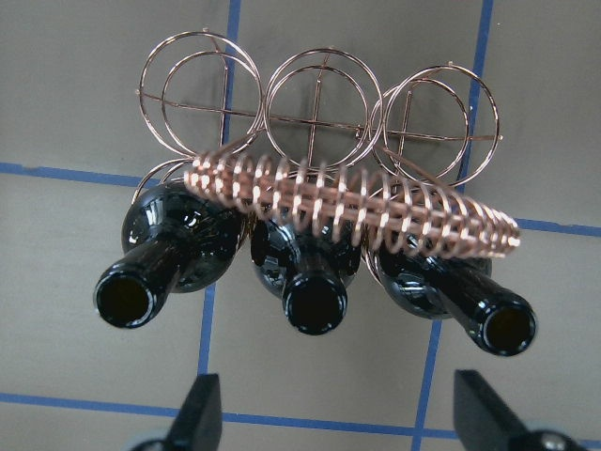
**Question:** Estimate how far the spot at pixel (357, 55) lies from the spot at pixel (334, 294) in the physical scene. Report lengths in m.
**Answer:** The distance is about 0.301 m.

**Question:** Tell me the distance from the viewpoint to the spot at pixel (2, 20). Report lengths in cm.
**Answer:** It's 40.0 cm away.

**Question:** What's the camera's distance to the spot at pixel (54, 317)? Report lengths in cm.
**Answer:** The camera is 44.4 cm from the spot at pixel (54, 317).

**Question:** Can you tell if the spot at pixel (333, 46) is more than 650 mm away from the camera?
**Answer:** No

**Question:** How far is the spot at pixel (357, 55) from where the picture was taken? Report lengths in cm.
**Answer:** The camera is 41.6 cm from the spot at pixel (357, 55).

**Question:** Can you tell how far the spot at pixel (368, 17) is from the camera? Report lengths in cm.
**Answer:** 41.2 cm.

